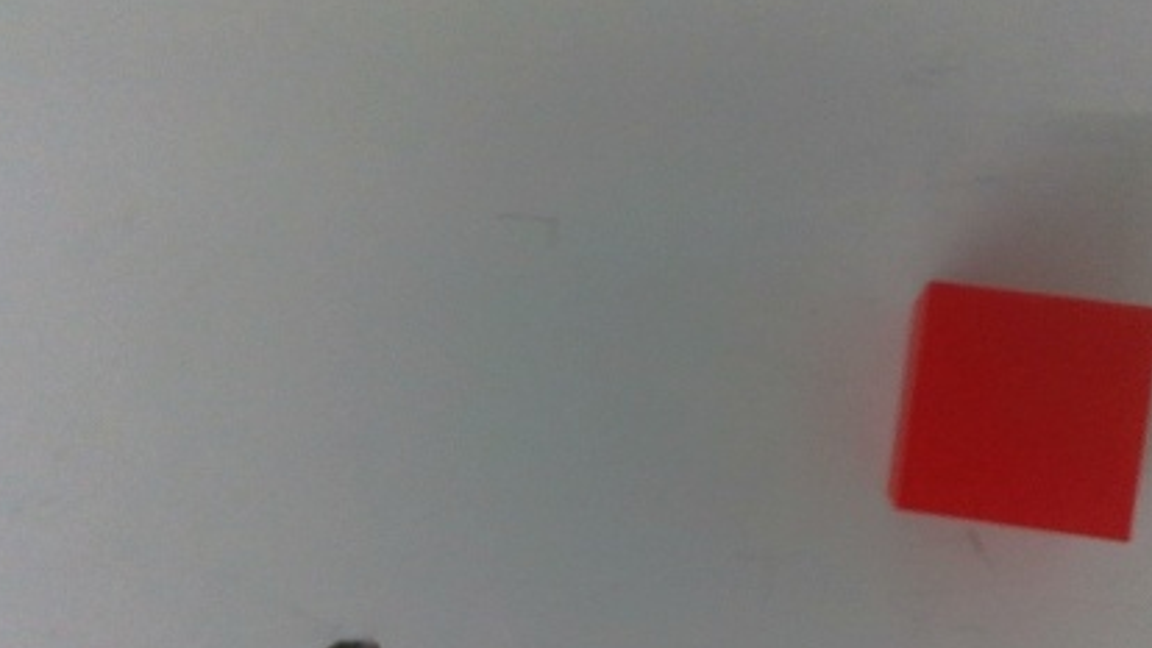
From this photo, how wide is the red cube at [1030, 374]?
1.9 inches
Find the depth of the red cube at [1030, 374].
10.3 inches
